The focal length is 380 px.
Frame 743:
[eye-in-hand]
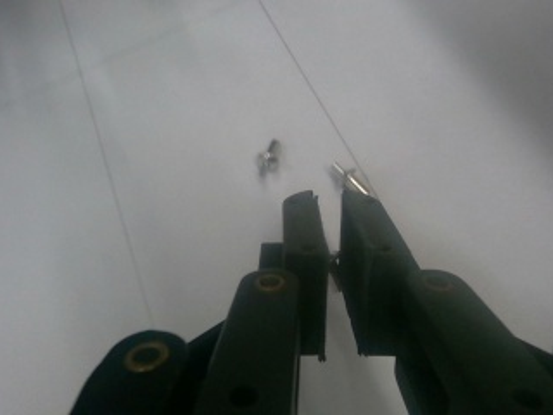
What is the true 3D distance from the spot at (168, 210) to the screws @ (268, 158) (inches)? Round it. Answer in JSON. {"result_in": 2}
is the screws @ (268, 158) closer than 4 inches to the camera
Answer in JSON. {"result": false}
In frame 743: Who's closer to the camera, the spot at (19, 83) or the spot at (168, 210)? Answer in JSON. {"result": "spot at (168, 210)"}
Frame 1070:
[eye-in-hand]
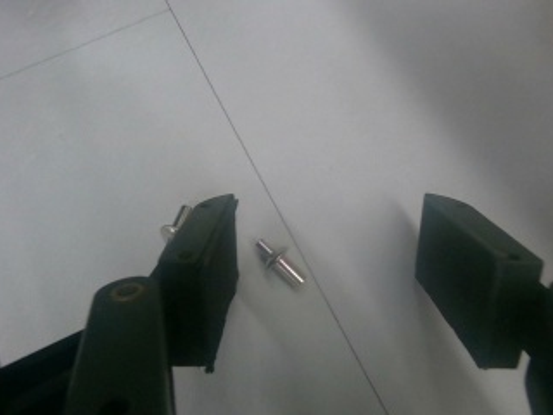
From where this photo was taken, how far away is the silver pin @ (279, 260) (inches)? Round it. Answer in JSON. {"result_in": 4}
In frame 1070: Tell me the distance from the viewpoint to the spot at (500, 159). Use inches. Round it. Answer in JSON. {"result_in": 5}
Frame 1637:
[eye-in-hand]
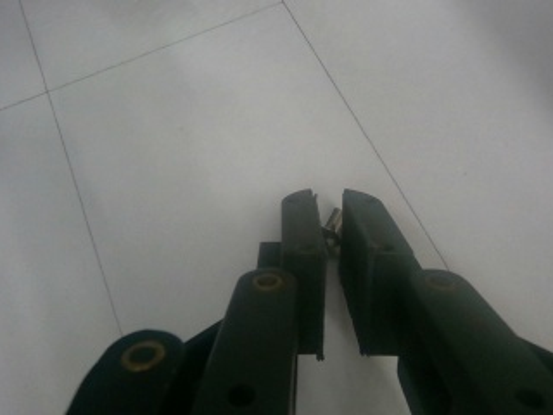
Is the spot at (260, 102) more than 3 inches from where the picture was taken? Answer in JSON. {"result": true}
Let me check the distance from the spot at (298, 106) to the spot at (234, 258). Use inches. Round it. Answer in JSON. {"result_in": 2}
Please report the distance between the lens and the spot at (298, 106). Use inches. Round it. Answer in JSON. {"result_in": 5}
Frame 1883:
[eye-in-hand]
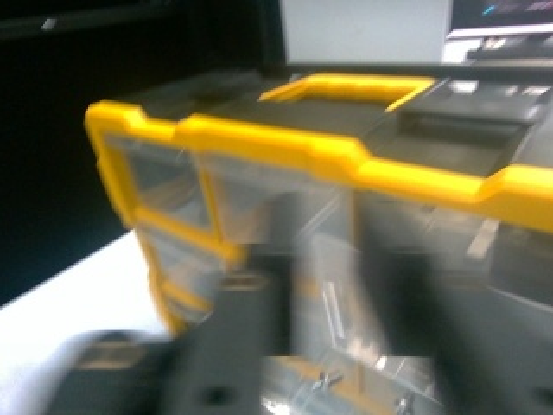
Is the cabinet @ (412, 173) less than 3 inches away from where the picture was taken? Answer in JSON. {"result": false}
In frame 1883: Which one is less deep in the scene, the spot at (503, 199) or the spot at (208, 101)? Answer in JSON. {"result": "spot at (503, 199)"}
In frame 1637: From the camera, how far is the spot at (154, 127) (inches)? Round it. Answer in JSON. {"result_in": 5}
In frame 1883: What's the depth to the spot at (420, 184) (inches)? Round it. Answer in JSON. {"result_in": 6}
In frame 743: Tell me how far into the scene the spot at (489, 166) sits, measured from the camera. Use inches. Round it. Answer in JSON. {"result_in": 5}
